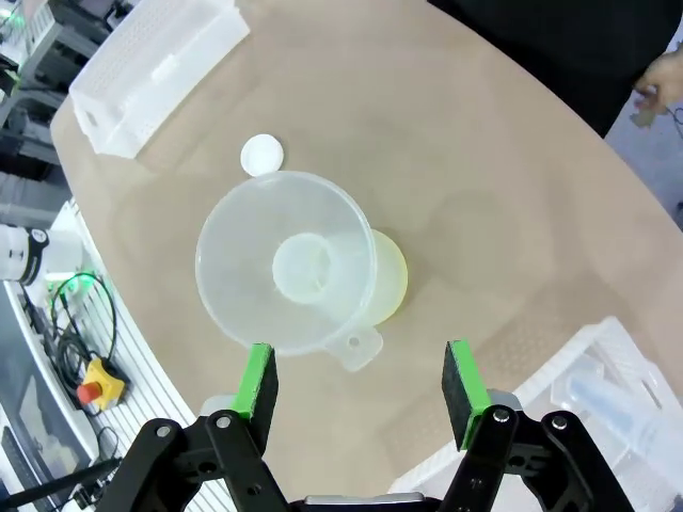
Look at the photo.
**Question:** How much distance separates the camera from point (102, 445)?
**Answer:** 26.7 inches

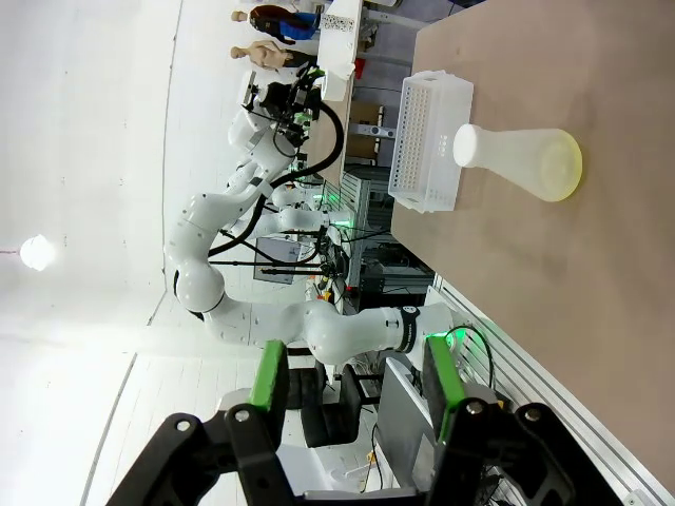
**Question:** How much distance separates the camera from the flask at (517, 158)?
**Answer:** 16.2 inches

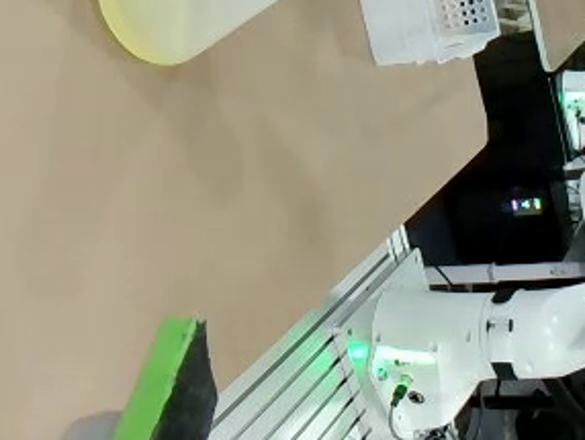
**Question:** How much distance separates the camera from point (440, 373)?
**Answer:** 35.5 inches

